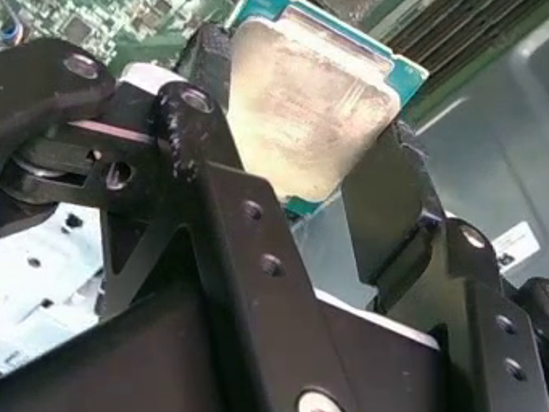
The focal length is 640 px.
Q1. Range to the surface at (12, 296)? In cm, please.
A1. 30.9 cm

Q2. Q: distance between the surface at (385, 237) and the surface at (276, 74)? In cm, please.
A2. 4.3 cm

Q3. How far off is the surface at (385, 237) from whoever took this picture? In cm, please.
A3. 13.4 cm

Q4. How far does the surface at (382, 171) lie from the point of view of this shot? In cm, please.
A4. 14.6 cm

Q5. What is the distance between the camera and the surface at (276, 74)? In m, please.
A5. 0.142 m

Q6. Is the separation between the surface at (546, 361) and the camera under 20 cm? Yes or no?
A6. yes

